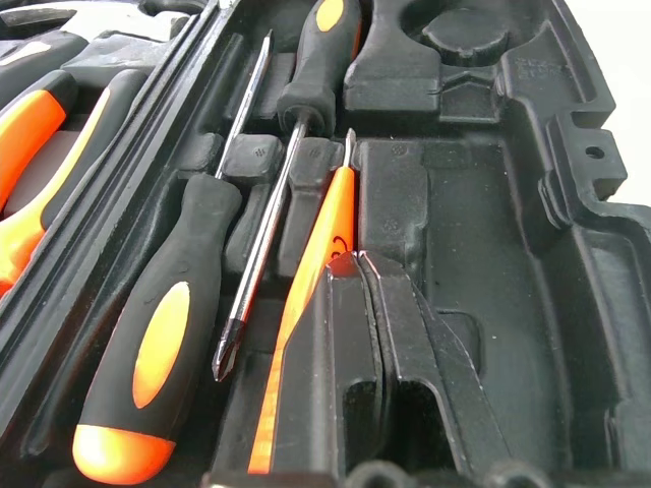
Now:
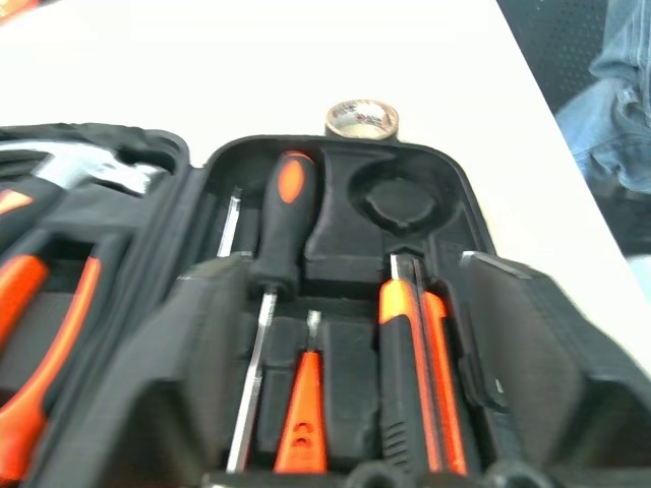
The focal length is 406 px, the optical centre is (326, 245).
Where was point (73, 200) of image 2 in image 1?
[93, 48]
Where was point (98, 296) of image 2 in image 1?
[107, 120]
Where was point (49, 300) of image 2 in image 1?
[63, 136]
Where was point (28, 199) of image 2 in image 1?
[47, 47]
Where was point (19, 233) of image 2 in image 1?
[37, 75]
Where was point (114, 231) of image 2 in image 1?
[132, 69]
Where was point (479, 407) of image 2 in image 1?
[567, 227]
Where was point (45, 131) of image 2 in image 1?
out of view
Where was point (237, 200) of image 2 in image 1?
[269, 40]
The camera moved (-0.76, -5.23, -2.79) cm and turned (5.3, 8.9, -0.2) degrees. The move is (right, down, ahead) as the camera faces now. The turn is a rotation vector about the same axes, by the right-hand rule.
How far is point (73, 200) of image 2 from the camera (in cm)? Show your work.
Match in image 1: (93, 48)
Lens distortion: small
With the camera's turn undone = (93, 48) rotated by (-5.3, -8.9, 0.2) degrees = (14, 73)
Disparity in y = 73 - 200 = -127 px
Pixels from centre = 73 - 245 = -172 px
Depth = (focal length * move down - pixels from centre * move ahead) / disparity = (406 * (-5.23) - (-172) * (-2.79)) / (-127) = (-2123.38 - 479.88) / (-127) = -2603.26 / (-127) = 20.5 cm
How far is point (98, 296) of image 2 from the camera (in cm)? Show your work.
Match in image 1: (107, 120)
Lens distortion: small
With the camera's turn undone = (107, 120) rotated by (-5.3, -8.9, 0.2) degrees = (25, 149)
Disparity in y = 149 - 296 = -147 px
Pixels from centre = 149 - 245 = -96 px
Depth = (focal length * move down - pixels from centre * move ahead) / disparity = (406 * (-5.23) - (-96) * (-2.79)) / (-147) = (-2123.38 - 267.84) / (-147) = -2391.22 / (-147) = 16.3 cm
